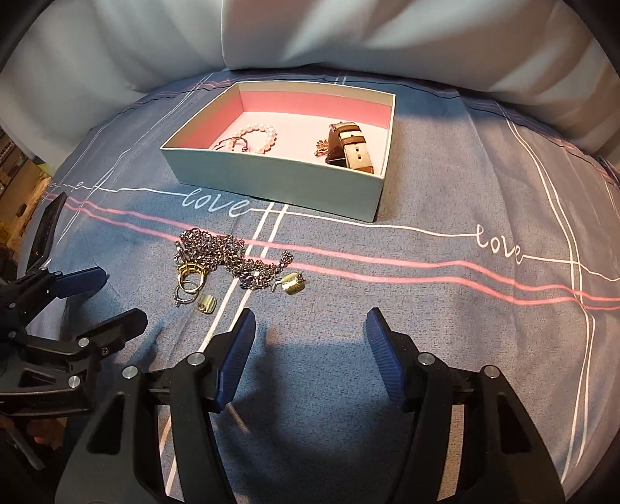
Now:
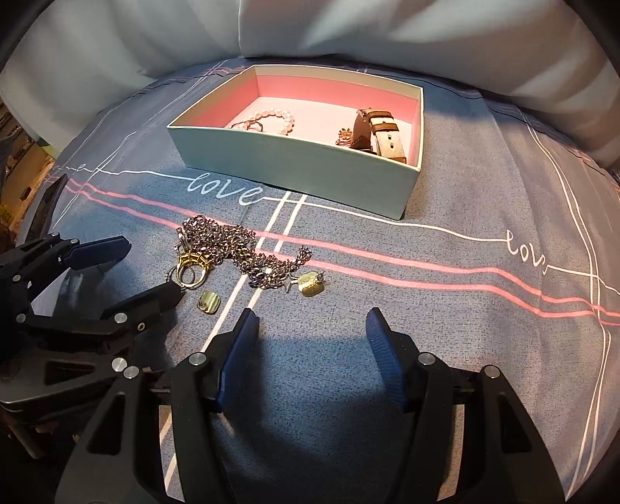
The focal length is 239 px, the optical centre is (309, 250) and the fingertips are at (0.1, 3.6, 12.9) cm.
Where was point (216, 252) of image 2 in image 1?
[210, 259]
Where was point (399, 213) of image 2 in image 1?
[371, 216]
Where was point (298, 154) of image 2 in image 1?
[278, 171]
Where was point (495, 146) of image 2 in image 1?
[469, 144]
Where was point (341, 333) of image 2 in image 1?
[320, 324]
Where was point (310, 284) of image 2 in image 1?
[292, 284]
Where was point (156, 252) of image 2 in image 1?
[158, 262]
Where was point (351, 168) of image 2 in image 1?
[324, 180]
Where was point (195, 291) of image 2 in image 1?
[194, 295]
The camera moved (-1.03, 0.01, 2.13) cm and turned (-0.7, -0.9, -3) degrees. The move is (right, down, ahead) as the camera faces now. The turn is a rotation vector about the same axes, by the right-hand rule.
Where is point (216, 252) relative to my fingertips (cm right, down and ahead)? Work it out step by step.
Same point in image 1: (210, 259)
Lens distortion: small
Without the rotation = (210, 259) rotated by (0.7, 0.9, 3) degrees = (214, 251)
Shift in x = 214 - 216 = -2 px, too small to triangulate
Depth ≈ 15.1 cm
Right of the camera ≈ -6.3 cm
Down from the camera ≈ 0.1 cm
Offset = (right, down, depth) - fingertips = (-6.3, 0.1, 15.1) - (0.1, 3.6, 12.9) = (-6.4, -3.5, 2.2) cm
Between the fingers? no
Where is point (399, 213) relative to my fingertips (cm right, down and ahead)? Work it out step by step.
Same point in image 1: (371, 216)
Lens distortion: too large to triangulate
Depth ≈ 15.1 cm
Right of the camera ≈ 6.0 cm
Down from the camera ≈ -2.5 cm
Offset = (right, down, depth) - fingertips = (6.0, -2.5, 15.1) - (0.1, 3.6, 12.9) = (5.9, -6.1, 2.2) cm
Between the fingers? no
